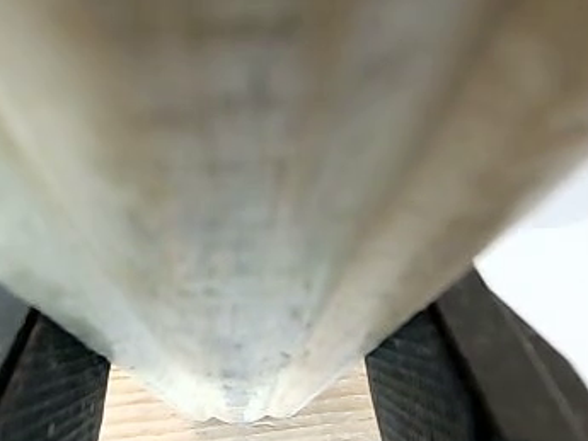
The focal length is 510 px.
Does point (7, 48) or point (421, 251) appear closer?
point (7, 48)

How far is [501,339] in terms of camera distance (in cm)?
6.7

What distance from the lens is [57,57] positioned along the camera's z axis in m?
0.037

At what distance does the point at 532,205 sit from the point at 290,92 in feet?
0.112

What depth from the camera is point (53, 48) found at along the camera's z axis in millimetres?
36

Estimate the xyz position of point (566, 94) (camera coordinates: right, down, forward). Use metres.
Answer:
(0.023, -0.011, 0.048)

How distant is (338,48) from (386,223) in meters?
0.023

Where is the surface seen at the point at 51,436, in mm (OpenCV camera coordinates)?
(-31, 28, 66)

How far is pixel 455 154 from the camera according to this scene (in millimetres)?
51

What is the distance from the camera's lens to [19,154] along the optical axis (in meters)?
0.044

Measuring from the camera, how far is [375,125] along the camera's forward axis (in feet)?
0.151

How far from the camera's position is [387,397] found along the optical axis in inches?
3.22

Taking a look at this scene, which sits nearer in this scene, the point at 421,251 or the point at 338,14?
the point at 338,14

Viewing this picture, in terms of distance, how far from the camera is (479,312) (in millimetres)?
70

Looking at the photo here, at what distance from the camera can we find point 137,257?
0.186 feet

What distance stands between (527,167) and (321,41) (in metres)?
0.027

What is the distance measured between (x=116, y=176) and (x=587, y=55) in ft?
0.135

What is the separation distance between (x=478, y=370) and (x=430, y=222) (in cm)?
1.8

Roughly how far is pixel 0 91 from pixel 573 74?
48 millimetres

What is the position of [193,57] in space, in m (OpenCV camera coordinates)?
(-0.008, -0.013, 0.038)
